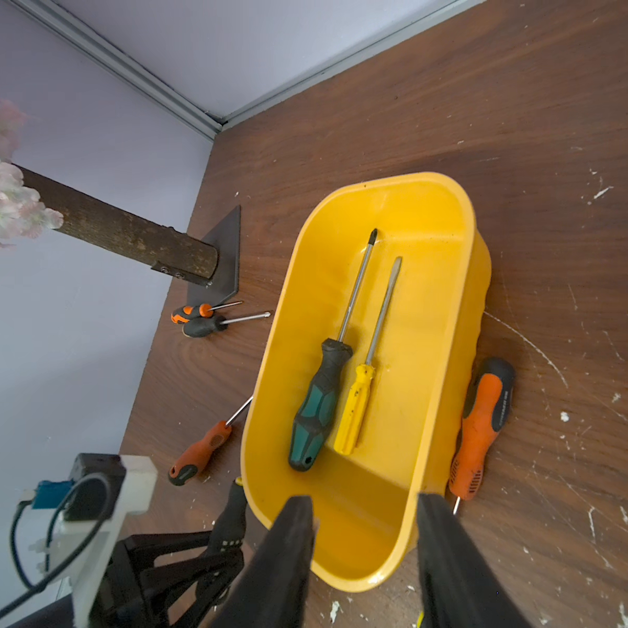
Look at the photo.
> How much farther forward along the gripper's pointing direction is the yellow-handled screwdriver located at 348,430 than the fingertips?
Approximately 0.155 m.
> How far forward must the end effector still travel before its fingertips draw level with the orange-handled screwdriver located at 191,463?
Approximately 0.236 m.
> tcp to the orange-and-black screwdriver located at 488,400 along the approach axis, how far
Approximately 0.109 m.
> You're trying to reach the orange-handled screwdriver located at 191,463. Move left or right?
Left.
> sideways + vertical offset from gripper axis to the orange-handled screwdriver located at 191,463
Left 0.189 m and down 0.244 m.
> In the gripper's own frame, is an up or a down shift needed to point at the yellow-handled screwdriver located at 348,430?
Down.
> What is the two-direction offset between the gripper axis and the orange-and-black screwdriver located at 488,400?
Right 0.083 m and down 0.051 m.
